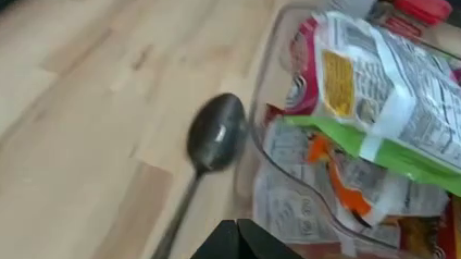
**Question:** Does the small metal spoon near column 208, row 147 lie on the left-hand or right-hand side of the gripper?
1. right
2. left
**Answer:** 2. left

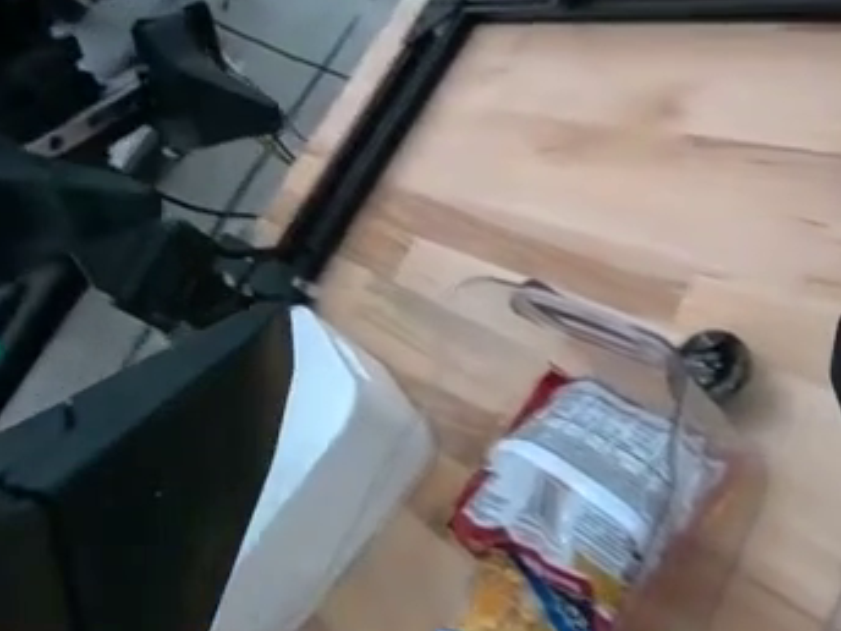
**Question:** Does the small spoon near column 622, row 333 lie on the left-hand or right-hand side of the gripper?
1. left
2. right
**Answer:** 2. right

